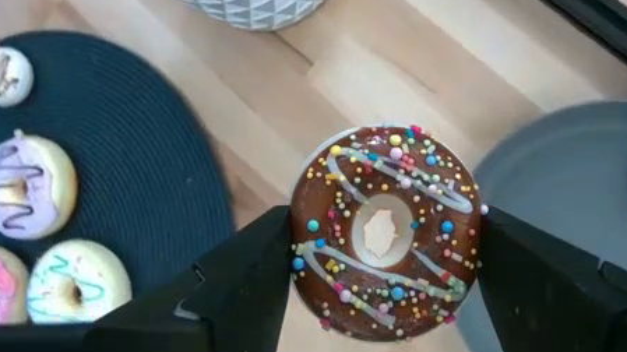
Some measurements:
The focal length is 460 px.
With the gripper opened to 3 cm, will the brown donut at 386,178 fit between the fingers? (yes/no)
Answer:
no
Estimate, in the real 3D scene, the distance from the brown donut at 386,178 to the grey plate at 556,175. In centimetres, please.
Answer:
~22.0 cm
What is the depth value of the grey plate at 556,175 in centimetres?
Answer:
The camera is 28.1 cm from the grey plate at 556,175.
